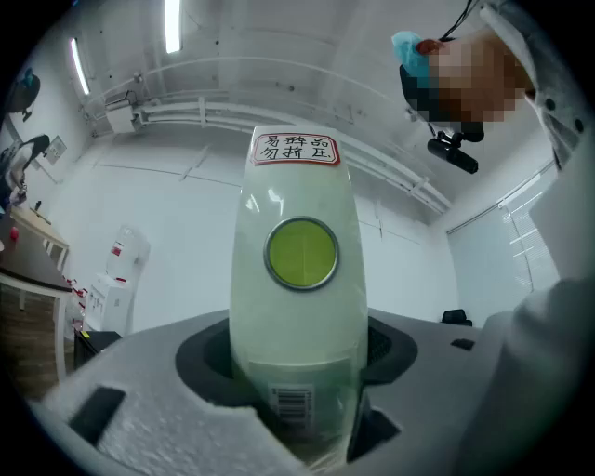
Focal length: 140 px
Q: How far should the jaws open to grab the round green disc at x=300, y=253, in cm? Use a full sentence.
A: Side to side, the width of the round green disc at x=300, y=253 is about 4.0 cm.
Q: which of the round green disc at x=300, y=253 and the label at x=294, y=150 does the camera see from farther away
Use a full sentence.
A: Comparing how far the round green disc at x=300, y=253 and the label at x=294, y=150 are from the camera, the farther is the label.
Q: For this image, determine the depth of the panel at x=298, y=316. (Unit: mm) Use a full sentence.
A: The panel at x=298, y=316 lies at roughly 67 mm from the camera.
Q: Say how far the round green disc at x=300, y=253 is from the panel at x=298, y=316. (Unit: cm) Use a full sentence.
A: A string stretched from the round green disc at x=300, y=253 to the panel at x=298, y=316 would measure 3.4 cm.
